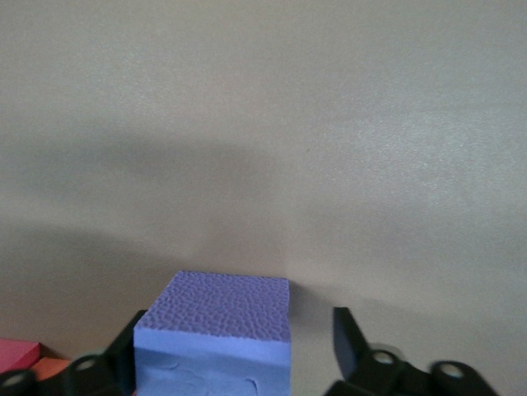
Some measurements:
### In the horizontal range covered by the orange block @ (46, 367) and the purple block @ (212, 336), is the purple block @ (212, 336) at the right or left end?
Right

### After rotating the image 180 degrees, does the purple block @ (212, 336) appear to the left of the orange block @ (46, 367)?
Yes

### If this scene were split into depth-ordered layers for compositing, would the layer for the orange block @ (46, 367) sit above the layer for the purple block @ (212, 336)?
No

